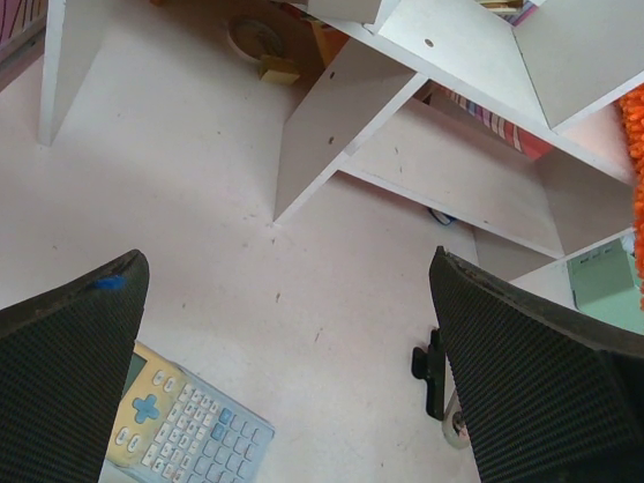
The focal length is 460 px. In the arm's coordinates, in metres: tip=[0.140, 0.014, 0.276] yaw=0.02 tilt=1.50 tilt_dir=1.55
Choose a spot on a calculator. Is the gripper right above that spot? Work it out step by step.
Calculator: pixel (181, 431)
Spot straight below the gripper: (126, 408)
Error right in the picture ≈ 0.041 m
Error up in the picture ≈ -0.016 m
Picture right, in the arm's axes = (cos(yaw), sin(yaw)) = (cos(0.02), sin(0.02)) = (1.000, 0.020)
Picture up, in the arm's axes = (-sin(yaw), cos(yaw)) = (-0.020, 1.000)
Move = error right · picture right + error up · picture up = 0.041 · (1.000, 0.020) + (-0.016) · (-0.020, 1.000) = (0.041, -0.015) m
Goal = tip + move = (0.140, 0.014) + (0.041, -0.015) = (0.181, -0.001) m
Length of the move = √(0.041² + (-0.015)²) = 0.044 m
Lined up (within 0.02 m)? 0.044 ≥ 0.02, so no
